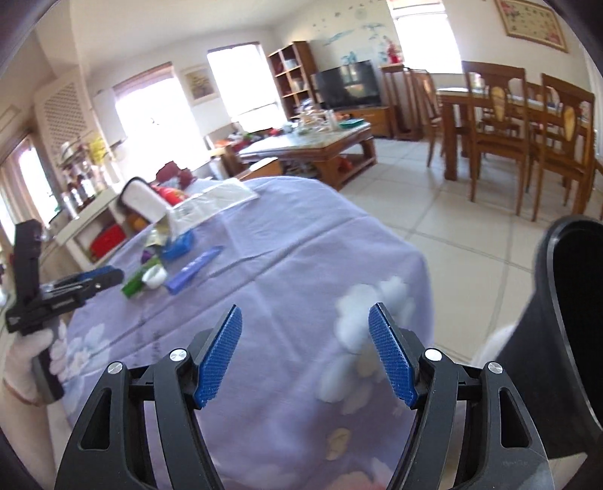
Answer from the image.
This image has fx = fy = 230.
### What's the camera's distance to the tube at 194,269 in cm?
27

### When you look at this photo, can you tell me which of the two, point 268,386 or point 164,173, is positioned farther away from the camera that took it?
point 164,173

### the depth at point 151,86 in cm?
231

### Find the distance between point 370,448 and the camera. (in cm)
10

### Let me know how far beyond point 423,149 point 227,140 sits along the viewing direction. (in cm)
91

### Next, the distance between point 164,173 and the tube at 194,269. (in cm)
285

### If I'm looking through this camera, how far away is point 299,292 in cm?
20

